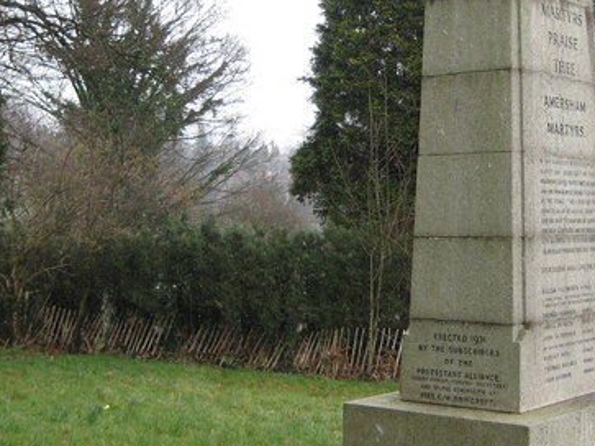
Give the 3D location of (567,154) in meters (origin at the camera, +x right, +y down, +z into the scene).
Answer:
(1.95, -0.49, 6.75)

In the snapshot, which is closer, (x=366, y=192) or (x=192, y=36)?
(x=366, y=192)

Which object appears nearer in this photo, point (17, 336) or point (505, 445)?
point (505, 445)

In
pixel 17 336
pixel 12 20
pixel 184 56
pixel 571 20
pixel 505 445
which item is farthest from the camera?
pixel 184 56

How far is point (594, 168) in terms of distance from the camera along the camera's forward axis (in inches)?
279

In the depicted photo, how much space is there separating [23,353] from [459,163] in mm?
13274

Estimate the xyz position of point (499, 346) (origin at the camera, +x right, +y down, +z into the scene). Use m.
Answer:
(1.32, 0.81, 6.12)

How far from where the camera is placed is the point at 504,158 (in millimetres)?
6204

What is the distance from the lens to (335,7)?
73.6 ft

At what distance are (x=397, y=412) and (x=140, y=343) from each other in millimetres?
13666

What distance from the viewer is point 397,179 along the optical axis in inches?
808

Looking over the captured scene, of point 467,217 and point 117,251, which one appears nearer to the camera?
point 467,217

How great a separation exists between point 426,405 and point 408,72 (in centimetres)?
1546

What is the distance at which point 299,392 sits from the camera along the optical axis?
47.6 feet

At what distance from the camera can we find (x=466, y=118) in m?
6.38

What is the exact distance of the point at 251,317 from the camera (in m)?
18.6

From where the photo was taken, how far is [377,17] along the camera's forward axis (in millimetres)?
21659

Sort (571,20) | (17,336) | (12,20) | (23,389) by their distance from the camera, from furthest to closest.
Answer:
(17,336), (12,20), (23,389), (571,20)

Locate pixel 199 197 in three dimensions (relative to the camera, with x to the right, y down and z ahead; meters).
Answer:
(-3.08, -0.80, 29.40)

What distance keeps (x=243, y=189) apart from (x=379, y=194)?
57.4 feet

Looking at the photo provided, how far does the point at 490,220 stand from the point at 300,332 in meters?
12.2

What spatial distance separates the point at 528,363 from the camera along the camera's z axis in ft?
20.1

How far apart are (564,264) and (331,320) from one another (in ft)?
37.2
